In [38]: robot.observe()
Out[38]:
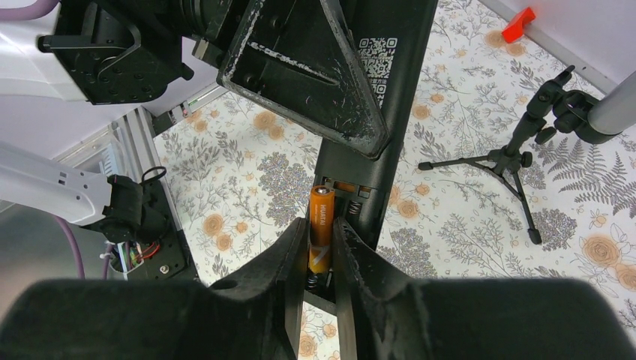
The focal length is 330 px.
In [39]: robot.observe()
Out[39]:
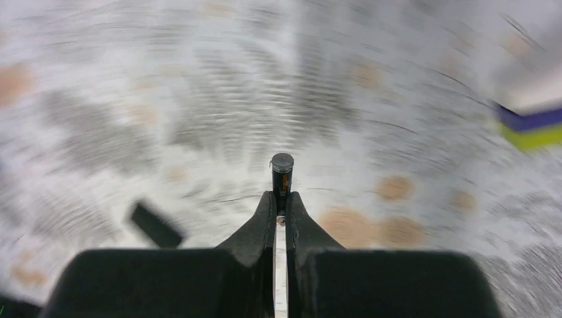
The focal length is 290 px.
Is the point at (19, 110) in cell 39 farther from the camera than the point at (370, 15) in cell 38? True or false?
True.
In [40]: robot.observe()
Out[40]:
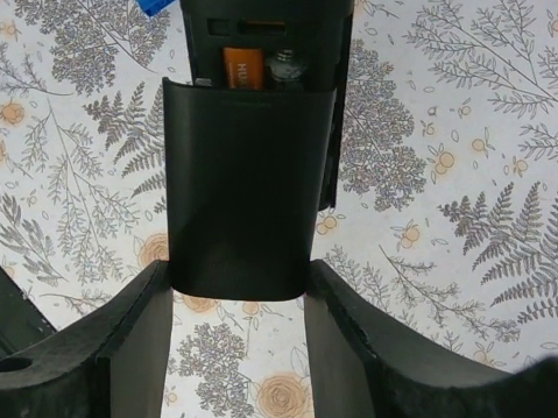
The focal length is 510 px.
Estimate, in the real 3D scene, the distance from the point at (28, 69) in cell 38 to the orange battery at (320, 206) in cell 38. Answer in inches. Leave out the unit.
9.6
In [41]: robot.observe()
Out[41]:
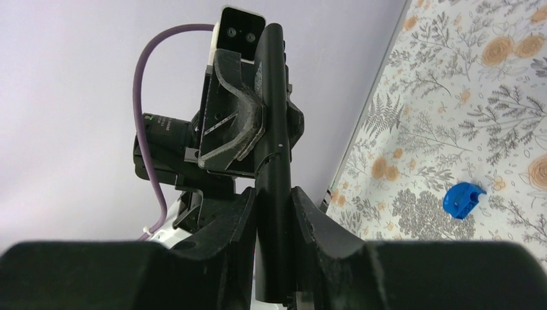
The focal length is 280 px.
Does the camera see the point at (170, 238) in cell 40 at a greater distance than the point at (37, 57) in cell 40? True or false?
False.
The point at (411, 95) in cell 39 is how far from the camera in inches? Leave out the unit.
6.9
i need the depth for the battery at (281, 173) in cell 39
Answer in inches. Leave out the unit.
4.7
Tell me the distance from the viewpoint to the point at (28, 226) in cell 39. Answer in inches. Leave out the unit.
14.5
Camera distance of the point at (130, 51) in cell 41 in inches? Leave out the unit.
23.2
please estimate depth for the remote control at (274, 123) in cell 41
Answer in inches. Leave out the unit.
5.7
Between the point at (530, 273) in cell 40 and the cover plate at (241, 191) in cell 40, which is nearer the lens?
cover plate at (241, 191) in cell 40
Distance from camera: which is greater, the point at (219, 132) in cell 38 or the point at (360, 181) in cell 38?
point at (219, 132) in cell 38
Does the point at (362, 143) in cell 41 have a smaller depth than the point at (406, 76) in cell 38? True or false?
False.
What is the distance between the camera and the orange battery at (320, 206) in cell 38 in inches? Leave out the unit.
5.3
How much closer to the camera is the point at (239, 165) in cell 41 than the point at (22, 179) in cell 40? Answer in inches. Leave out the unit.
7.7
